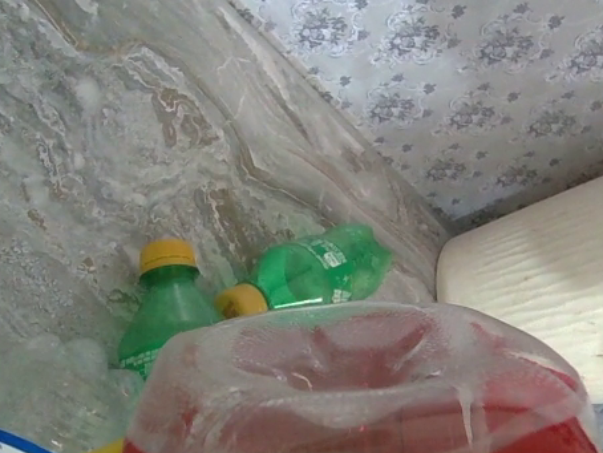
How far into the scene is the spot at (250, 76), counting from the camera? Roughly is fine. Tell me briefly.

Roughly 452mm from the viewpoint.

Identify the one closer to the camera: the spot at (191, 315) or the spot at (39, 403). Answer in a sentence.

The spot at (39, 403) is the nearer one.

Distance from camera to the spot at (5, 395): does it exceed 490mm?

No.

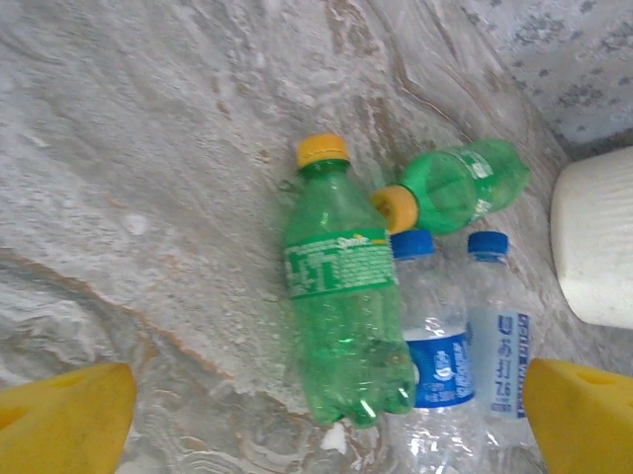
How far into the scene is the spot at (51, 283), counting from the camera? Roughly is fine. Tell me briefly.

Roughly 165mm from the viewpoint.

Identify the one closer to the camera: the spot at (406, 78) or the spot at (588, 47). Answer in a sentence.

The spot at (406, 78) is the nearer one.

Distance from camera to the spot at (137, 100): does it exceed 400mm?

No.

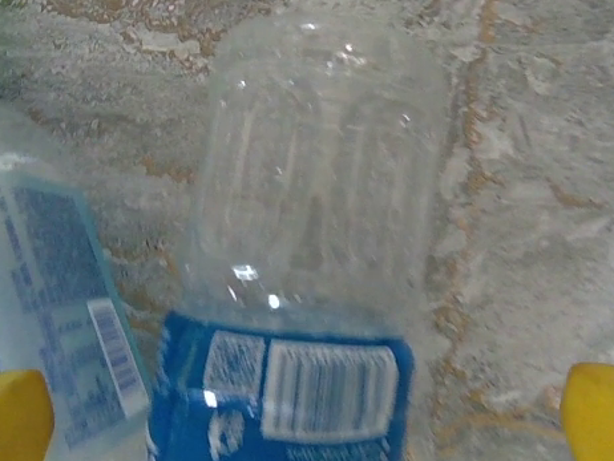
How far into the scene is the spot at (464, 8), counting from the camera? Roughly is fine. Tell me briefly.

Roughly 171mm from the viewpoint.

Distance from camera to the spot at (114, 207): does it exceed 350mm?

No.

